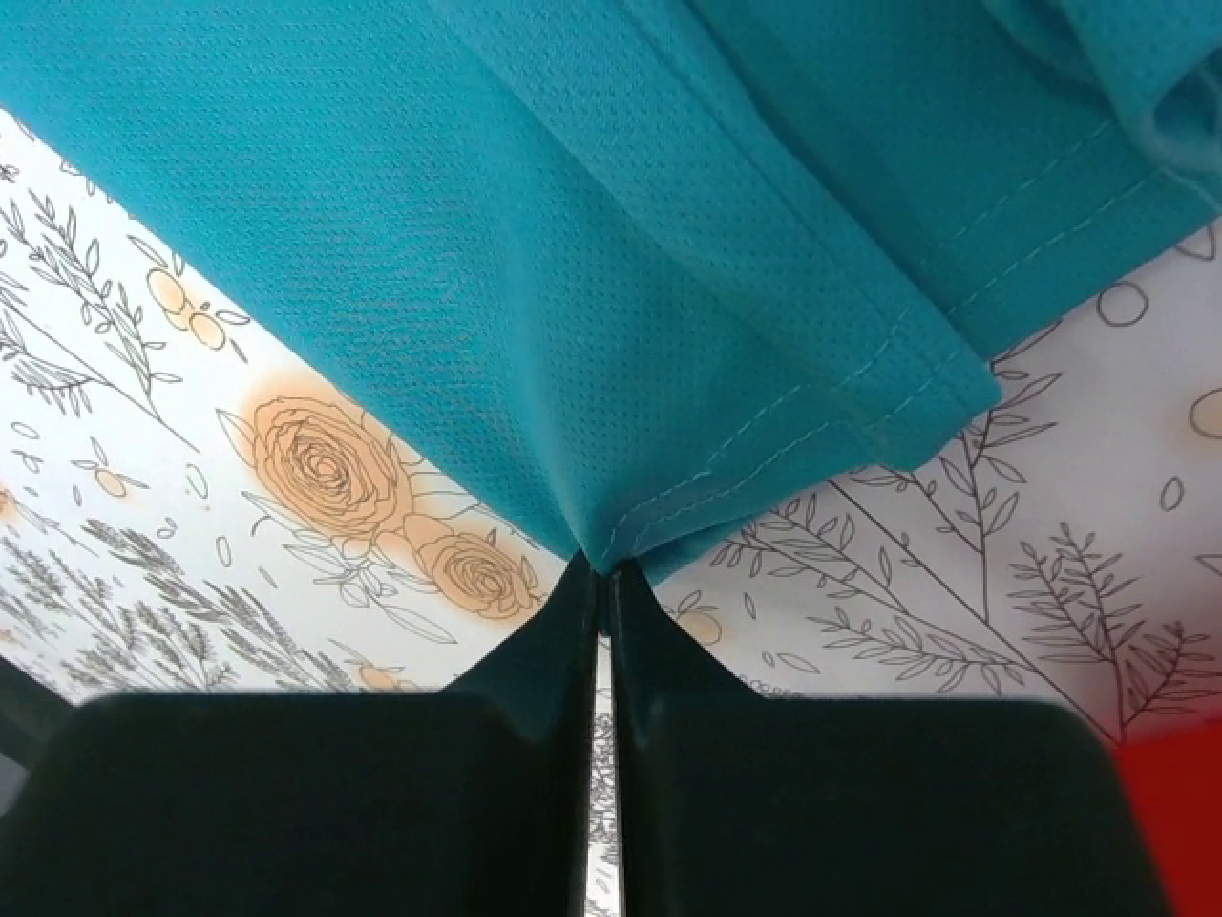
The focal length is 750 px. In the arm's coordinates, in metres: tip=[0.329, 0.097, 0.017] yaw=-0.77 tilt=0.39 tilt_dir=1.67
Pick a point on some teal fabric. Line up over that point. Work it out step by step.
Teal fabric: at (659, 262)
Where the gripper would land: (613, 545)
Offset right in the picture ≈ 0.010 m
Offset up in the picture ≈ 0.064 m
Picture right, in the arm's axes = (cos(yaw), sin(yaw)) = (cos(-0.77), sin(-0.77)) = (0.718, -0.696)
Picture up, in the arm's axes = (-sin(yaw), cos(yaw)) = (0.696, 0.718)
Move = offset right * picture right + offset up * picture up = 0.010 * (0.718, -0.696) + 0.064 * (0.696, 0.718) = (0.052, 0.039) m
New position = tip + move = (0.329, 0.097) + (0.052, 0.039) = (0.381, 0.136) m
Length of the move = sqrt(0.052^2 + 0.039^2) = 0.065 m
Already lined up (within 0.02 m)? 0.065 >= 0.02, so no
